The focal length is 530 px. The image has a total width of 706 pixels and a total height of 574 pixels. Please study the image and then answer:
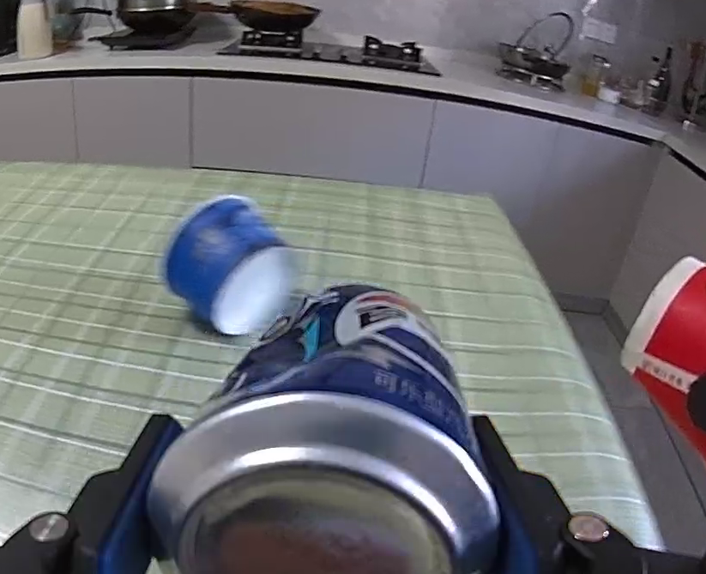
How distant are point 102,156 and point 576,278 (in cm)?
180.8

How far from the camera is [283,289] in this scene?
34.0 centimetres

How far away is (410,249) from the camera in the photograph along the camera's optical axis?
1.546 ft

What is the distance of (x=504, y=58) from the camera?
1777mm

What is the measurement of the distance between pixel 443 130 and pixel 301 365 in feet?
5.300

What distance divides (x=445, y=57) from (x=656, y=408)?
1522mm

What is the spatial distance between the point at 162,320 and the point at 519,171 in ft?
5.096

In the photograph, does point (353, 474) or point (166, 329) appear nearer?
point (353, 474)

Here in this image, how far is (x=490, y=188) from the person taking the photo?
67.37 inches

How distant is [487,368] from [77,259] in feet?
1.088

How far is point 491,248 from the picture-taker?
1.619 feet

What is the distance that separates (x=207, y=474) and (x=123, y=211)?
0.450 metres

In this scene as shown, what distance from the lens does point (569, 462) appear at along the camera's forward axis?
279 mm

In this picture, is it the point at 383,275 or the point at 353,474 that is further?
the point at 383,275

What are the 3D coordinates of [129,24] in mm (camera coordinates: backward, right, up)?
(-1602, -793, 957)

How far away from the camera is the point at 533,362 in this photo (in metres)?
0.356

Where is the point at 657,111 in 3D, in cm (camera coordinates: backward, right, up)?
(-182.9, 127.9, 72.5)

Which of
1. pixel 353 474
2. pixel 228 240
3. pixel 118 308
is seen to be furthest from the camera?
pixel 118 308

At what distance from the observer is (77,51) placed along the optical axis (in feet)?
5.068

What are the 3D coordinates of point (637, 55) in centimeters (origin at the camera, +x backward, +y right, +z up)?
(-189.6, 126.8, 100.8)

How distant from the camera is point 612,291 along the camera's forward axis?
6.304 feet

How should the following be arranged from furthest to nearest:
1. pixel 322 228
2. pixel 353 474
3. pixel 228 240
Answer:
pixel 322 228, pixel 228 240, pixel 353 474

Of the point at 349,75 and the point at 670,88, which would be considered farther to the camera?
the point at 670,88
